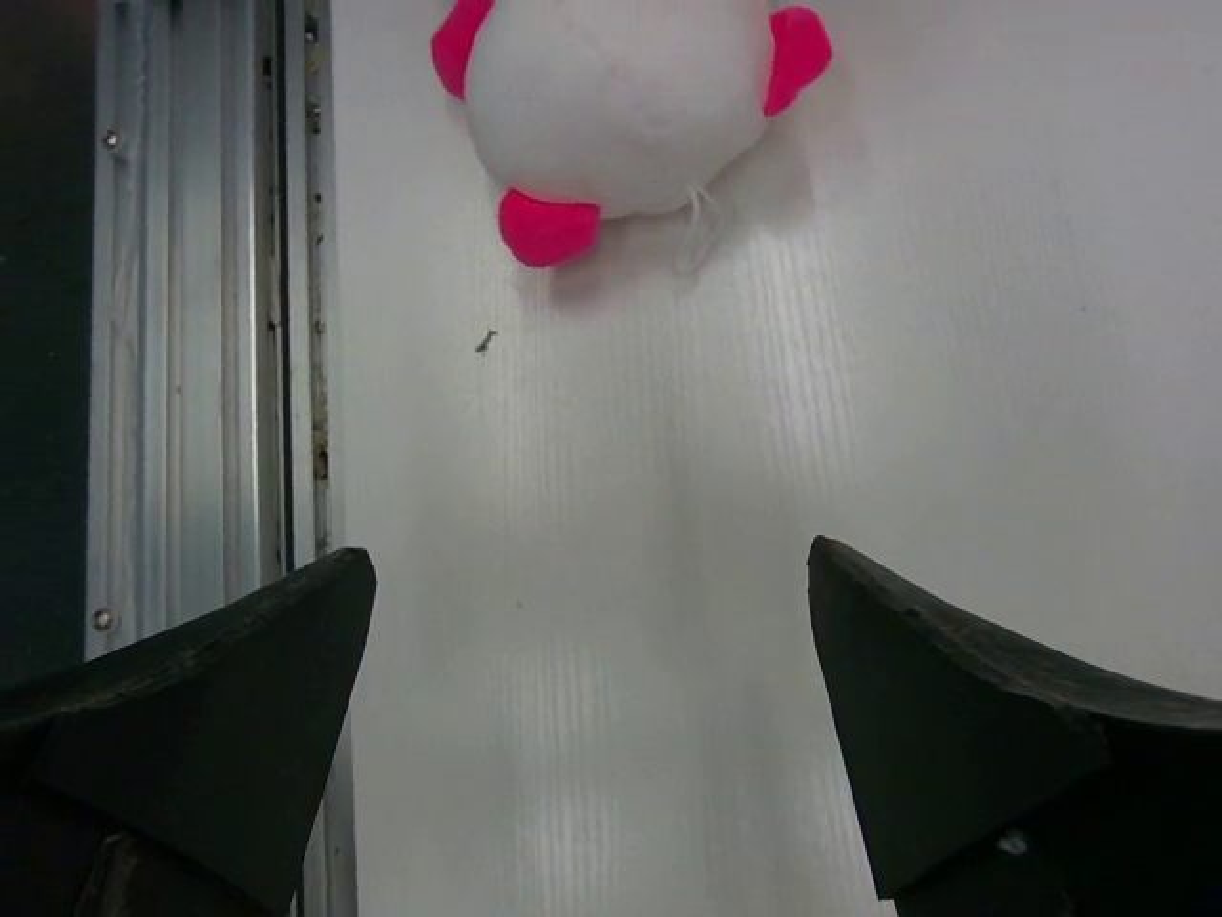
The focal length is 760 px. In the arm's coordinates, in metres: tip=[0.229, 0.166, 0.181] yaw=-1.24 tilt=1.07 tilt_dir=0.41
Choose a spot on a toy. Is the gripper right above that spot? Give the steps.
Toy: at (608, 106)
Going straight down, the gripper lands at: (659, 588)
Gap right in the image ≈ -0.006 m
Gap up in the image ≈ 0.163 m
Image right, in the arm's axes = (cos(yaw), sin(yaw)) = (cos(-1.24), sin(-1.24)) = (0.325, -0.946)
Image up, in the arm's axes = (-sin(yaw), cos(yaw)) = (0.946, 0.325)
Move = gap right * image right + gap up * image up = -0.006 * (0.325, -0.946) + 0.163 * (0.946, 0.325) = (0.152, 0.059) m
Goal = tip + move = (0.229, 0.166) + (0.152, 0.059) = (0.381, 0.225) m
Distance to move = sqrt(0.152^2 + 0.059^2) = 0.163 m
Lined up (within 0.02 m)? 0.163 >= 0.02, so no
